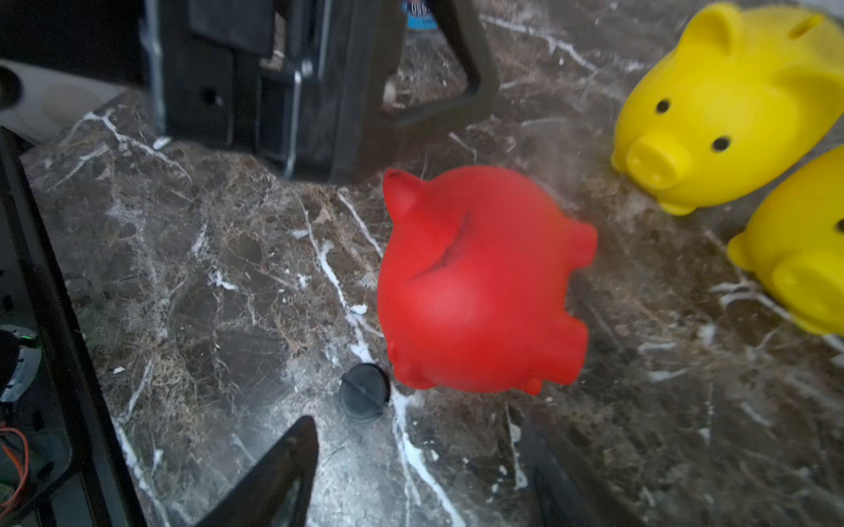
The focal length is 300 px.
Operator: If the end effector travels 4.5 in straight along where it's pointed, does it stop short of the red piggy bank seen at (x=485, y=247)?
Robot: nope
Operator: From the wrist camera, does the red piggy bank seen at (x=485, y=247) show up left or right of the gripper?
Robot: For the red piggy bank seen at (x=485, y=247), it's right.
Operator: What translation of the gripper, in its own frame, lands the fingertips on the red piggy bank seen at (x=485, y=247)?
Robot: Measured from the fingertips in the tool frame, the red piggy bank seen at (x=485, y=247) lies 1.0 in right, 1.5 in up and 2.0 in forward.
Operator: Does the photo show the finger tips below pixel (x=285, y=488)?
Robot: Nope.
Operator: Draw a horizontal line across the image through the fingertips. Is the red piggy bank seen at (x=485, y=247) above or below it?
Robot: The red piggy bank seen at (x=485, y=247) appears above the fingertips in the image.
